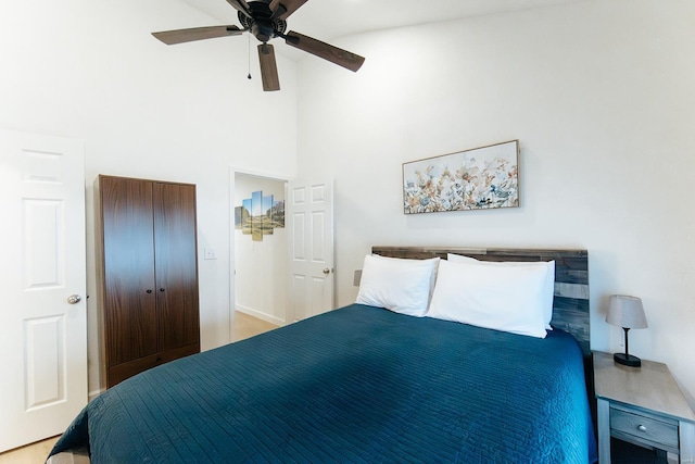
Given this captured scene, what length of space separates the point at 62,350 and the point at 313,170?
2.86m

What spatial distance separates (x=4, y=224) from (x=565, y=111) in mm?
3914

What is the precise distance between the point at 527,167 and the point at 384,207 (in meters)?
1.35

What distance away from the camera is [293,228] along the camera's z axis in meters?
3.82

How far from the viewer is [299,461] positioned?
0.85m

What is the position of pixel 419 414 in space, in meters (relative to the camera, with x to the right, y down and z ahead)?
(0.26, 0.66, 1.07)

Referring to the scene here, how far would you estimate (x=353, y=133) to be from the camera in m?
3.42

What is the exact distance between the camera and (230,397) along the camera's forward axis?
1172 mm

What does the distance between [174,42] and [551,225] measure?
9.32 feet

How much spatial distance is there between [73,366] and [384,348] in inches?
90.2

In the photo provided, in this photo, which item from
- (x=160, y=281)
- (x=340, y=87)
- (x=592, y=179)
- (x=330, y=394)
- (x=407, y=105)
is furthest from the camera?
(x=340, y=87)

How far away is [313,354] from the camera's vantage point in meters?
1.58

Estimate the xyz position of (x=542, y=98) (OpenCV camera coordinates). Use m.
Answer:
(1.49, -1.02, 2.25)

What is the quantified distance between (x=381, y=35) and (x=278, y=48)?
52.6 inches

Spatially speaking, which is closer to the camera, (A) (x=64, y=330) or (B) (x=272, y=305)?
(A) (x=64, y=330)

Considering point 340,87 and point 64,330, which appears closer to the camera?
point 64,330

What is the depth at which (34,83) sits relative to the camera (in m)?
2.19

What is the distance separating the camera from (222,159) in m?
3.26

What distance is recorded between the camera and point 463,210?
2.63 m

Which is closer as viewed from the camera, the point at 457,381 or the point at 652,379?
the point at 457,381

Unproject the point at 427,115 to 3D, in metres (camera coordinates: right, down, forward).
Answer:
(0.77, -1.12, 2.86)

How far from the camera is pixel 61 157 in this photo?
82.5 inches

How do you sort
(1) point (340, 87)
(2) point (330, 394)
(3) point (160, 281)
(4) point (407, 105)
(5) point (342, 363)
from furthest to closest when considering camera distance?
(1) point (340, 87) → (4) point (407, 105) → (3) point (160, 281) → (5) point (342, 363) → (2) point (330, 394)
